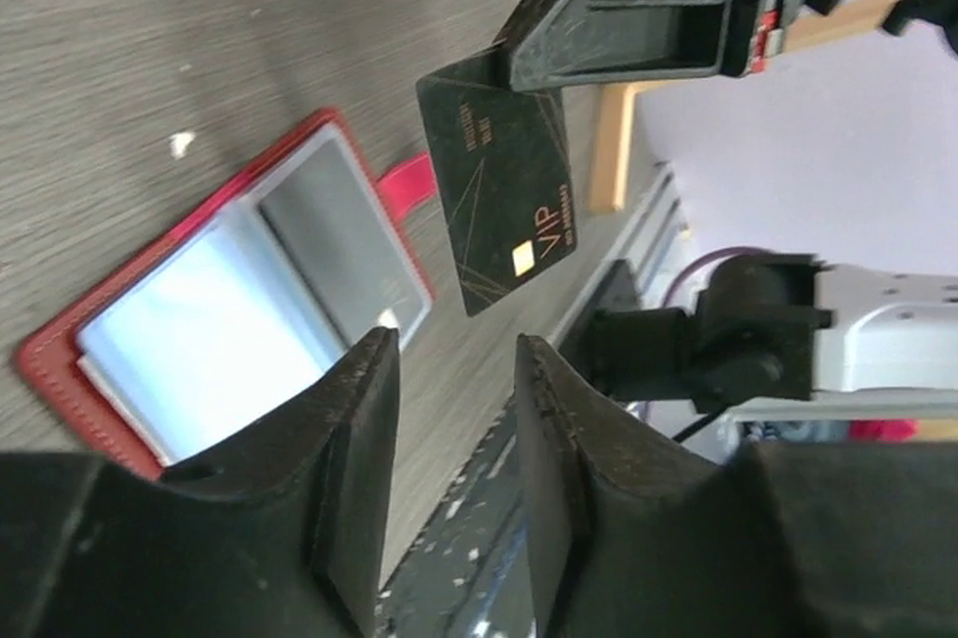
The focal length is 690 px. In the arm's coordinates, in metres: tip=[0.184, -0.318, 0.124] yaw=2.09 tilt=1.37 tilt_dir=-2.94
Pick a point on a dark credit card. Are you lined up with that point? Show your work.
Dark credit card: at (492, 124)
Going straight down, the gripper lands at: (167, 384)
Gap right in the picture ≈ 0.035 m
Gap up in the picture ≈ 0.076 m
Picture right, in the arm's axes = (cos(yaw), sin(yaw)) = (cos(2.09), sin(2.09)) = (-0.496, 0.868)
Picture up, in the arm's axes = (-sin(yaw), cos(yaw)) = (-0.868, -0.496)
Move = gap right × picture right + gap up × picture up = 0.035 × (-0.496, 0.868) + 0.076 × (-0.868, -0.496) = (-0.083, -0.007) m
Target = tip + move = (0.184, -0.318) + (-0.083, -0.007) = (0.101, -0.325) m
Length of the move = √((-0.083)² + (-0.007)²) = 0.083 m
Lined up (within 0.02 m)? 0.083 ≥ 0.02, so no
